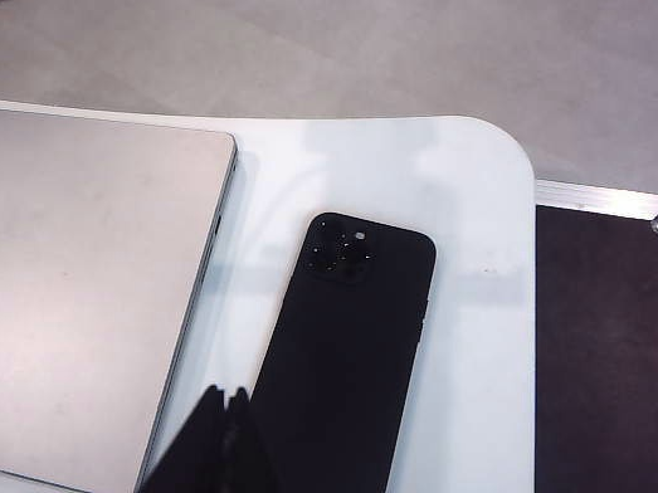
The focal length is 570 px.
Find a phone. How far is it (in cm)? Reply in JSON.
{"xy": [330, 393], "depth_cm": 30.9}
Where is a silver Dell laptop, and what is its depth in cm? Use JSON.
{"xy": [44, 240], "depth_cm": 36.8}
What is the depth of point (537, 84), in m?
1.224
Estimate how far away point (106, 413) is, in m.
0.310
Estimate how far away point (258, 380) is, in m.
0.311
